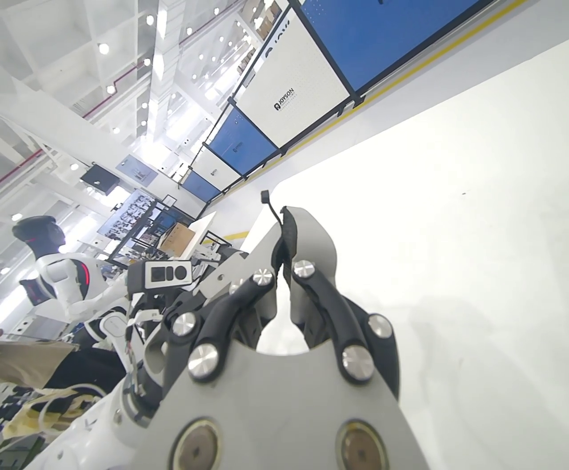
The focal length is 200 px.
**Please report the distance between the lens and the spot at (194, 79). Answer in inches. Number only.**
179.1

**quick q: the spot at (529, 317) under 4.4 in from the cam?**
no

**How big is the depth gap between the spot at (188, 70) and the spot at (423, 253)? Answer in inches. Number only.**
164.9

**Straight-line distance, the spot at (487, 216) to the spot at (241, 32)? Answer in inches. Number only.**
241.2

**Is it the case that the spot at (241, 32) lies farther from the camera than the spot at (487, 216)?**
yes

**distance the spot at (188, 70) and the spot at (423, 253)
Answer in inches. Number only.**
235.7

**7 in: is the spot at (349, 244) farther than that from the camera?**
yes

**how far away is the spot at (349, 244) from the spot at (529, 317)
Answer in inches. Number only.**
8.0

